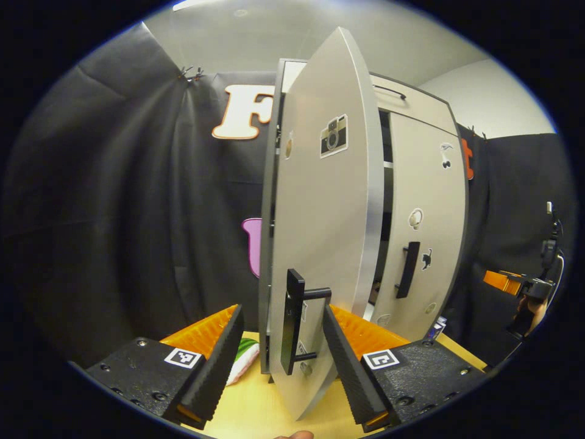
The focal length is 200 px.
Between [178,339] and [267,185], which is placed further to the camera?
[267,185]

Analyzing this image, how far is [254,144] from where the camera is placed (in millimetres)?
702

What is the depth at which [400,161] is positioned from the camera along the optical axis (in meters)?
0.36

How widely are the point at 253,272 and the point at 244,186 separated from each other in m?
0.41

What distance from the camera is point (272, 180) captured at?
0.36 m

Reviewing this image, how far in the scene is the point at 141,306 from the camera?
1.316 feet

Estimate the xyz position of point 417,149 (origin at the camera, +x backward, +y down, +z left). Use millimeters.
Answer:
(-361, -187, -293)

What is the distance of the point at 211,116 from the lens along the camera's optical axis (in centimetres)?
66.5

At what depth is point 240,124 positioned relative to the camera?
2.200ft

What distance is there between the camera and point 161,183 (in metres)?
0.58

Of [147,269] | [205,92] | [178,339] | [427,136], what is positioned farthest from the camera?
[205,92]

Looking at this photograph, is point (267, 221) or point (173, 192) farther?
point (173, 192)

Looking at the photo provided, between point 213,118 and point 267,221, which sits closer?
point 267,221

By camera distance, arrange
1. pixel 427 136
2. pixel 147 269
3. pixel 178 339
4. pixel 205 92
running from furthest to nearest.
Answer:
pixel 205 92 → pixel 147 269 → pixel 427 136 → pixel 178 339

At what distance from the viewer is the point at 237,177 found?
71.8cm

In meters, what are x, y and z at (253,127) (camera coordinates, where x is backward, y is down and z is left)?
(-0.681, -0.415, 0.149)

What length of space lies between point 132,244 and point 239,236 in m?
0.42

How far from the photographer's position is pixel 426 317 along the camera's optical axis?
415 millimetres

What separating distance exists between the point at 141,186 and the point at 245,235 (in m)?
0.45

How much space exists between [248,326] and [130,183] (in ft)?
2.89

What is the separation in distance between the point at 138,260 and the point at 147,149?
0.41m

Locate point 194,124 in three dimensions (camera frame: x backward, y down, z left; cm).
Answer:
(-65.9, -45.8, 40.8)

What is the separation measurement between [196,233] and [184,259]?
0.13 m
